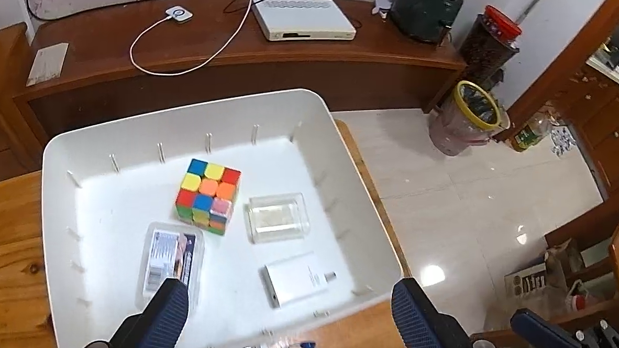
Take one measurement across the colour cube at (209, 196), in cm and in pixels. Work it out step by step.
True span ≈ 5.5 cm
Opposite edges: (180, 186), (233, 204)
Apparent span = √((233 - 180)² + (204 - 186)²) = 56 px
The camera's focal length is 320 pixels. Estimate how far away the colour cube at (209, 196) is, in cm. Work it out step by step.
Depth = focal length × true span / apparent span = 320 × 5.5 / 56 = 31.4 cm
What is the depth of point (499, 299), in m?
1.11
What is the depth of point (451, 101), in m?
1.21
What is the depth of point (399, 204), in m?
1.21
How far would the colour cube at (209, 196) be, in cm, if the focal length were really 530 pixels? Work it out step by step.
Depth = focal length × true span / apparent span = 530 × 5.5 / 56 = 52.1 cm
